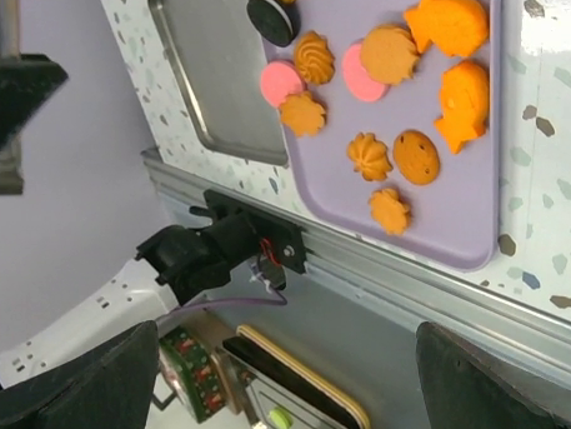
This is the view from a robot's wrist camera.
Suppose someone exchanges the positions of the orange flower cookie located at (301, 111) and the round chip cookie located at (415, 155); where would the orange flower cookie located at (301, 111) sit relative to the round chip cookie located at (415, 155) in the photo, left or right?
right
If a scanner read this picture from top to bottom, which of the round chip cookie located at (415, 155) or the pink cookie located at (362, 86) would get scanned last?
the round chip cookie
